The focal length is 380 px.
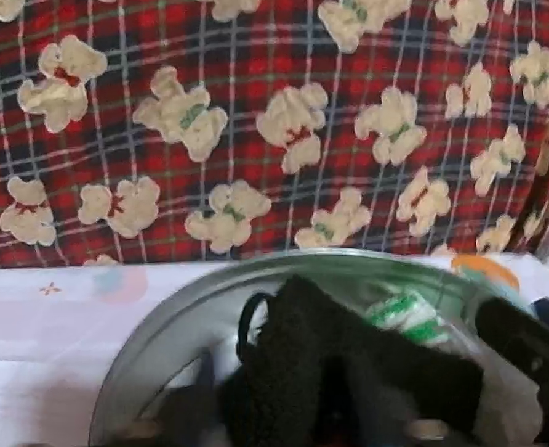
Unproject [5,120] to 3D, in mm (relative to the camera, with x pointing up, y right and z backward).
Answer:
(88, -212, -236)

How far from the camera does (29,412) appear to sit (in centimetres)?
17.6

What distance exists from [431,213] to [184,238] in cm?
26.2

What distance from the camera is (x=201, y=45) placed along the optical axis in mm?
253

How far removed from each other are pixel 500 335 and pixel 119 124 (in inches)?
11.00

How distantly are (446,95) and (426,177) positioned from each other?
89mm

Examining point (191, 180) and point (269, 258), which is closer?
point (269, 258)

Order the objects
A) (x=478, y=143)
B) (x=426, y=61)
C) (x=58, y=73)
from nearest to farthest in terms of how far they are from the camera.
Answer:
1. (x=58, y=73)
2. (x=426, y=61)
3. (x=478, y=143)

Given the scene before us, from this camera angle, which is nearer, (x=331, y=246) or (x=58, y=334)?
(x=58, y=334)

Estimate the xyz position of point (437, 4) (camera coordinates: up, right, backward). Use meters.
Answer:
(0.198, 0.141, -0.271)

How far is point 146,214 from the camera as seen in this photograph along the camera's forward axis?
0.32 metres

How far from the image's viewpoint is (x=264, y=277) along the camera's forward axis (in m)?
0.24

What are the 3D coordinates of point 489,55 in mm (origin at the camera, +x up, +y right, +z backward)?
(178, 216, -312)

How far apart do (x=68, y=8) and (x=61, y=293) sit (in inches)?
9.24

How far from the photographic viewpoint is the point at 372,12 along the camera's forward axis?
26.3cm

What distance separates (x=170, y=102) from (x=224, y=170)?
7.5 cm

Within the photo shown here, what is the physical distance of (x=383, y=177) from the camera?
0.35 metres

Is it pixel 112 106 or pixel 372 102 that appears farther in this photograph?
pixel 372 102

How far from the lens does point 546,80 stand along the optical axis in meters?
0.33

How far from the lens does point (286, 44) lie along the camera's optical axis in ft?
0.88

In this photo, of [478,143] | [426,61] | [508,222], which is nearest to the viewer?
[426,61]

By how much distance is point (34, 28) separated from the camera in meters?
0.21

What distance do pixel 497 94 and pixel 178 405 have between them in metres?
0.41
